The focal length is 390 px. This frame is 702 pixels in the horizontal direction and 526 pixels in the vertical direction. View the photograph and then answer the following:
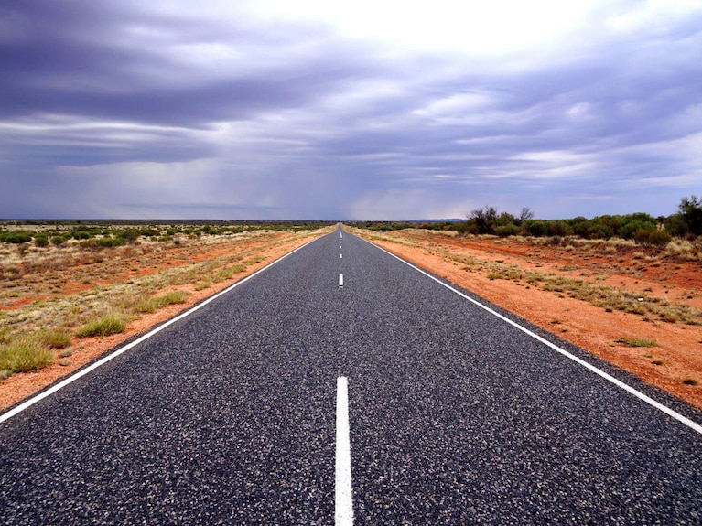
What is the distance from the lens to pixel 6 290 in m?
14.9

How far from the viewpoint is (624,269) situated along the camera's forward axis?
20.1m

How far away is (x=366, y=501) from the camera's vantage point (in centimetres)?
286

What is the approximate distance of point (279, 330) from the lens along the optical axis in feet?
24.4

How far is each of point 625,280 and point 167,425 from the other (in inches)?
764

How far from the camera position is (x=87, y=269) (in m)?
21.1

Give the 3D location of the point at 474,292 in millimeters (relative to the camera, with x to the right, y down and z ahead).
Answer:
(3948, 947, 12588)

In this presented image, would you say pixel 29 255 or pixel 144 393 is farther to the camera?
pixel 29 255

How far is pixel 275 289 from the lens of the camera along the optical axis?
39.5 feet

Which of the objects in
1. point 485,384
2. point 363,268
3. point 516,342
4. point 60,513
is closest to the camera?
point 60,513

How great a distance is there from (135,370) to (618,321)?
1063 cm

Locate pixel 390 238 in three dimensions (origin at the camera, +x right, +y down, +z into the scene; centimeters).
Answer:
(503, -317, 5025)

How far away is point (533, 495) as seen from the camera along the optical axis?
3.02 metres

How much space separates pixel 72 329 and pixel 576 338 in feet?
34.7

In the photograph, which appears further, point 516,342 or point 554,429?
point 516,342

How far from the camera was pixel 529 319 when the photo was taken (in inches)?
362

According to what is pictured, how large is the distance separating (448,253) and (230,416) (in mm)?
27122

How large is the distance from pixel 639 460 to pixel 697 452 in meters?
0.69

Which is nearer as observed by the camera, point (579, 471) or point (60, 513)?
point (60, 513)

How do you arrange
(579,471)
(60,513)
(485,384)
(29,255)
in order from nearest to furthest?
(60,513), (579,471), (485,384), (29,255)

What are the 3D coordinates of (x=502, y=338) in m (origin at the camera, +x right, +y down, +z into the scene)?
(2.79, 1.39, 7.28)

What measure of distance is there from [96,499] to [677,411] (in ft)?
19.8

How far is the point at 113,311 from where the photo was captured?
9.29 meters
